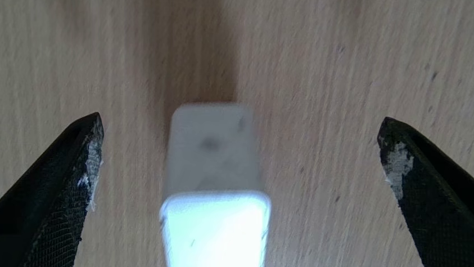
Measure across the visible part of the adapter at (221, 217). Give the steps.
Actual size ≈ 3.2 cm
Edges: (160, 217), (270, 217)
Size in pixels = 270 - 160 = 110 px
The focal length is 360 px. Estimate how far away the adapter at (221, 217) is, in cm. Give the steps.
Depth = focal length · actual size / size in pixels = 360 · 3.2 / 110 = 10.5 cm
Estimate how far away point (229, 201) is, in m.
0.101
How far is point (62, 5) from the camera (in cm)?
15.4
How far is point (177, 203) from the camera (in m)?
0.101
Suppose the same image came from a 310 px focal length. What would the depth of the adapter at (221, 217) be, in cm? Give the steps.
Depth = focal length · actual size / size in pixels = 310 · 3.2 / 110 = 9.0 cm
